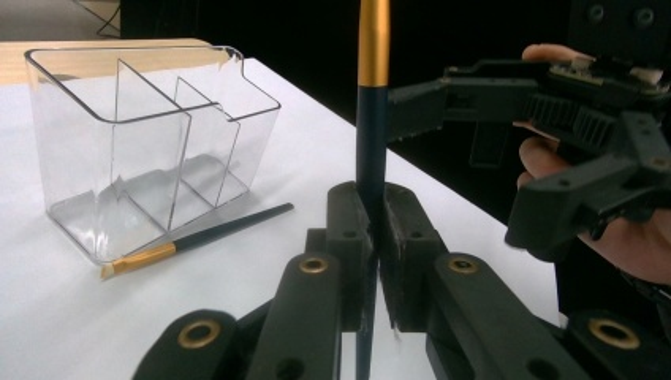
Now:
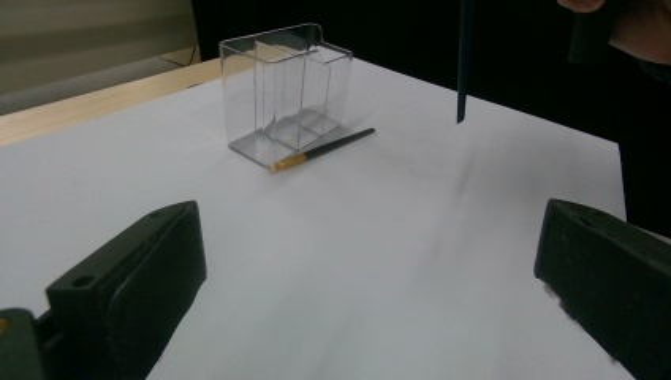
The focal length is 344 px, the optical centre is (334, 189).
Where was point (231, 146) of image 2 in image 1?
[52, 210]
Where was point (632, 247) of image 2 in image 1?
on the gripper
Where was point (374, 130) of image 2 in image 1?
[292, 207]
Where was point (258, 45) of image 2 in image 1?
[122, 71]
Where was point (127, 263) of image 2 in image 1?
on the gripper
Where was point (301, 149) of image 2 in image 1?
[172, 232]
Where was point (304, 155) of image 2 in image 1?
[173, 246]
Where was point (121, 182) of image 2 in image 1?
out of view
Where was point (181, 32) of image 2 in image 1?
out of view
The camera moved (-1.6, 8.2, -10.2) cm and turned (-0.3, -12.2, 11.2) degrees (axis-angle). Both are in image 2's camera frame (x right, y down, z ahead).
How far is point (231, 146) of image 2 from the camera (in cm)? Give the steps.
In image 1: (52, 210)
Lens distortion: small
With the camera's turn undone = (52, 210) rotated by (0.3, 12.2, -11.2) degrees = (165, 246)
Shift in y = 246 - 146 = 100 px
Pixels from centre = 246 - 189 = 57 px
Depth = (focal length * move down - pixels from centre * move ahead) / shift = (344 * 8.2 - 57 * (-10.2)) / 100 = (2820.8 - (-581.4)) / 100 = 3402.2 / 100 = 34.0 cm
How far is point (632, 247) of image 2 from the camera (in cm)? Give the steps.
In image 1: it moves with the camera, so can't triangulate
Depth by eye ≈ 6.4 cm
